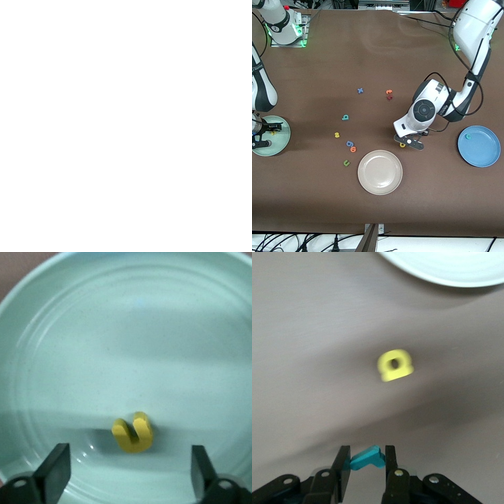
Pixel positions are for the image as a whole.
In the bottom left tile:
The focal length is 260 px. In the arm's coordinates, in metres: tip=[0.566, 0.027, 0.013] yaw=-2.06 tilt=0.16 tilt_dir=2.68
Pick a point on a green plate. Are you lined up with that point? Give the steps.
Green plate: pixel (7, 332)
Where the gripper would land: (133, 448)
Offset right in the image ≈ -0.065 m
Offset up in the image ≈ 0.079 m
Image right, in the arm's axes = (cos(yaw), sin(yaw)) = (cos(-2.06), sin(-2.06)) = (-0.470, -0.883)
Image up, in the arm's axes = (-sin(yaw), cos(yaw)) = (0.883, -0.470)
Move = offset right × image right + offset up × image up = -0.065 × (-0.470, -0.883) + 0.079 × (0.883, -0.470) = (0.100, 0.020) m
Goal = tip + move = (0.566, 0.027) + (0.100, 0.020) = (0.666, 0.047) m
Length of the move = √(0.100² + 0.020²) = 0.102 m
Lined up (within 0.02 m)? 0.102 ≥ 0.02, so no
